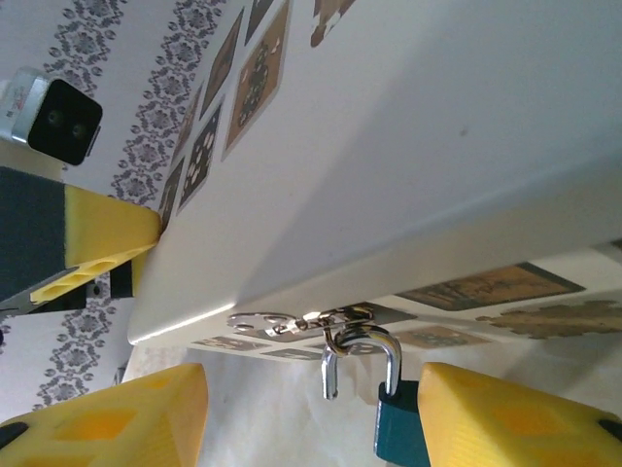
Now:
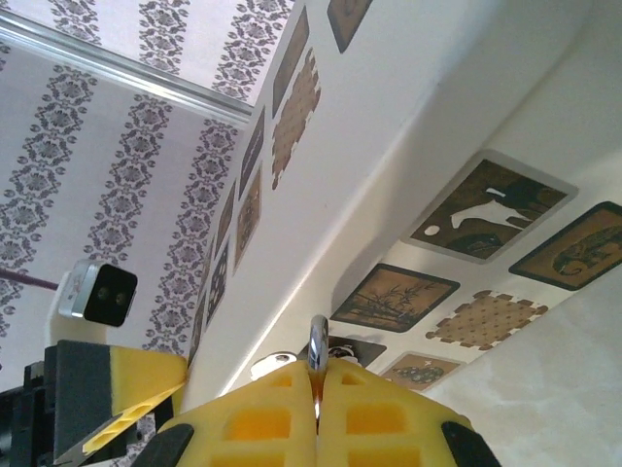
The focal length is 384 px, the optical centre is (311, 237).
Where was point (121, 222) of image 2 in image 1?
[96, 28]
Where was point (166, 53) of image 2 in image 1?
out of view
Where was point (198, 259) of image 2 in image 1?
[183, 94]
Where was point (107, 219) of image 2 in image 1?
[78, 20]
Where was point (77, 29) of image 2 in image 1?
out of view
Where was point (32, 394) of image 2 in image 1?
out of view
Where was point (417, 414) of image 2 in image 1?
on the gripper
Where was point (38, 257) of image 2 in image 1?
out of view
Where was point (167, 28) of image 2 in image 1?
out of view
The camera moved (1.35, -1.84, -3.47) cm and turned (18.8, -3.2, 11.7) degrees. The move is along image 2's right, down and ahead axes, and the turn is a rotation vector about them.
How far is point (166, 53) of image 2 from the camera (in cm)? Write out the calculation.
Same point in image 1: out of view, so can't triangulate
Depth by eye ≈ 66.6 cm
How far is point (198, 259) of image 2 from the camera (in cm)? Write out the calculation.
Same point in image 1: (183, 94)
Lens distortion: small
Without the rotation = (183, 94) rotated by (-18.8, 3.2, -11.7) degrees = (200, 251)
Disparity in y = 251 - 259 = -8 px, too small to triangulate
Depth by eye ≈ 72.0 cm
